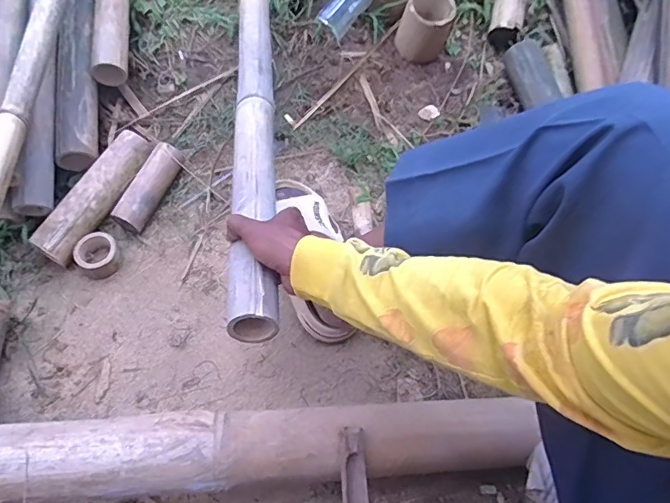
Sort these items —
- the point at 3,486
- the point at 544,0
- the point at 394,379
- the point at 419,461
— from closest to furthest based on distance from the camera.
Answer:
the point at 3,486 < the point at 419,461 < the point at 394,379 < the point at 544,0

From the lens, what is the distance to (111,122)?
83.3cm

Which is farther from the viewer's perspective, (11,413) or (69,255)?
(69,255)

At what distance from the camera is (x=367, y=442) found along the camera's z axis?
1.891ft

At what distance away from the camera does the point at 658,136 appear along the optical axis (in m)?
0.36

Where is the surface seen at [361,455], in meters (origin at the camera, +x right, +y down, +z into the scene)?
(0.029, 0.234, 0.556)

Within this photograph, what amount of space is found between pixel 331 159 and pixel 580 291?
1.838 feet

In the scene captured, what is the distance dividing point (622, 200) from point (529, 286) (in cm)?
8.8

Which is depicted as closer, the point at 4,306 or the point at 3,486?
the point at 3,486

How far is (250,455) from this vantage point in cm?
53.6

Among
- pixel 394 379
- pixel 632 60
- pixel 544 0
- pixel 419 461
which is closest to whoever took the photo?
pixel 419 461

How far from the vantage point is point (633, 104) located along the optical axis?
380 millimetres

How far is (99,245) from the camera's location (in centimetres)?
72.2

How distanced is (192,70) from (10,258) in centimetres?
45.4

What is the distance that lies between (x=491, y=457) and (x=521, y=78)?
622 mm

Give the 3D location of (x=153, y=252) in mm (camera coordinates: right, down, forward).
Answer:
(-288, 2, 752)

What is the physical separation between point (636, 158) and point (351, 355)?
0.45 meters

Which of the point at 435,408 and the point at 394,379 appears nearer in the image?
the point at 435,408

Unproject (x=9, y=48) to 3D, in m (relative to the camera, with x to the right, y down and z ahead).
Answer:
(-0.483, -0.300, 0.699)

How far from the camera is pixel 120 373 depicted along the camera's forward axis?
670 mm

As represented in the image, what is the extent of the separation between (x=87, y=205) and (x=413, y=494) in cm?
63.0

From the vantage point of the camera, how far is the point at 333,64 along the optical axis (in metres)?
0.92

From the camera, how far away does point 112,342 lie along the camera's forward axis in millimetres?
687
